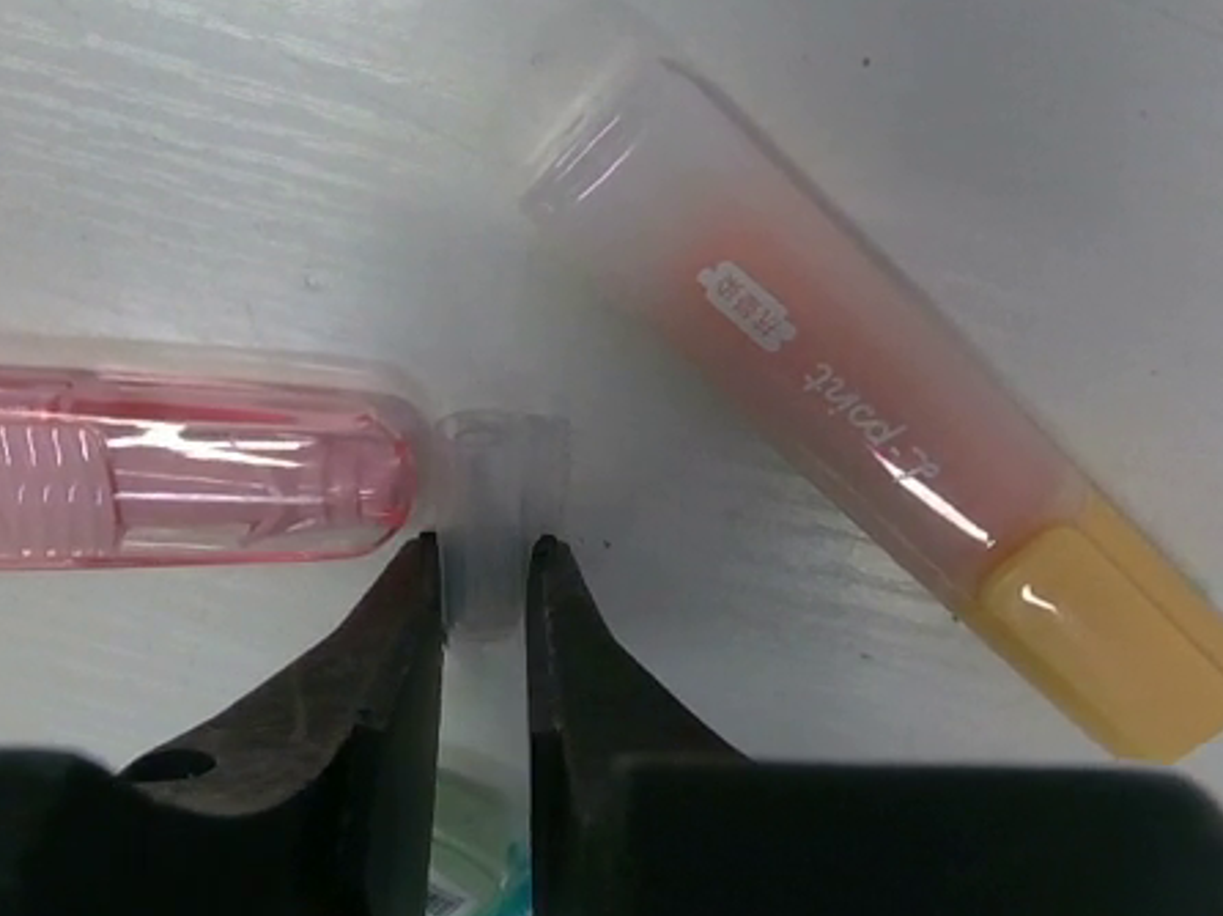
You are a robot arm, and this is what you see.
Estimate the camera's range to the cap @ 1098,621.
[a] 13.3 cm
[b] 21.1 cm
a
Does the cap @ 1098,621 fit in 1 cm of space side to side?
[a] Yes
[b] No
b
